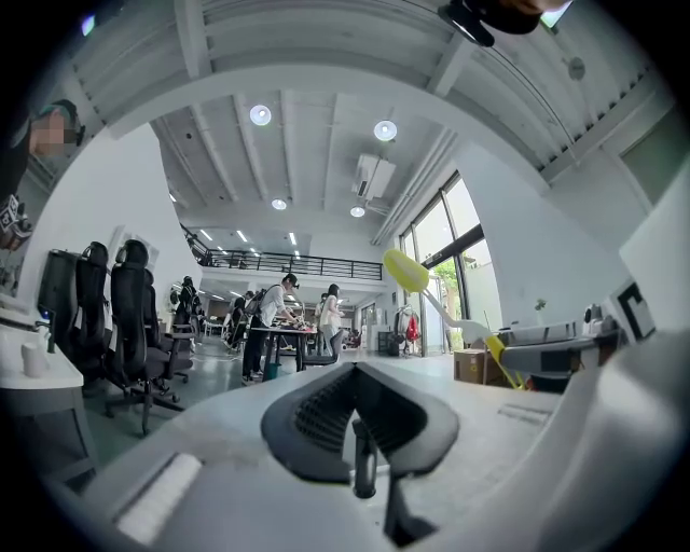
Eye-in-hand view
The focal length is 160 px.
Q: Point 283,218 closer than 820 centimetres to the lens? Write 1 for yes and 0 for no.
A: 1
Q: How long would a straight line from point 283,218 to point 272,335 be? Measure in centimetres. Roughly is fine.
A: 615 centimetres
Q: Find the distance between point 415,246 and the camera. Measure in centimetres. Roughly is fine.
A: 481 centimetres
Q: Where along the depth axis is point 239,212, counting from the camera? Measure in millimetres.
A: 6142 millimetres
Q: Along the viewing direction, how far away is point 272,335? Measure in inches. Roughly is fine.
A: 66 inches
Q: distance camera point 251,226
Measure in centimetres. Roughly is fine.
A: 617 centimetres
